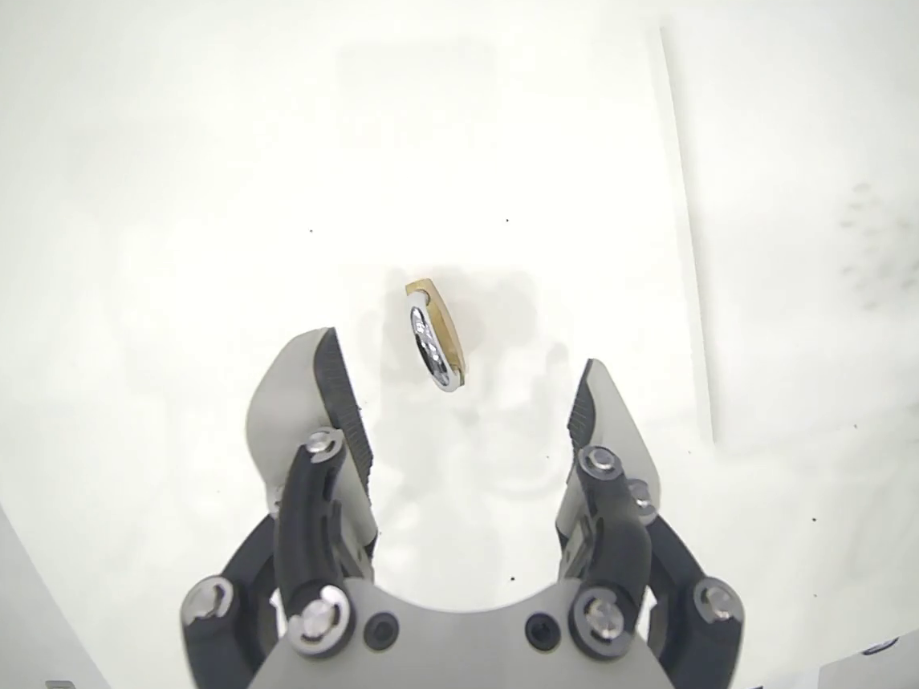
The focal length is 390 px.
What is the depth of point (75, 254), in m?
0.17
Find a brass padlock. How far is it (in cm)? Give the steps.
Location: (435, 338)
Endpoints: (415, 342), (455, 329)
Size in pixels = sqrt((455 - 415)^2 + (342 - 329)^2) = 42 px
True size ≈ 1.7 cm
Depth = focal length * true size / size in pixels = 390 * 1.7 / 42 = 15.8 cm
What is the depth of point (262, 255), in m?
0.17
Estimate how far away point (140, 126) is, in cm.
16.1
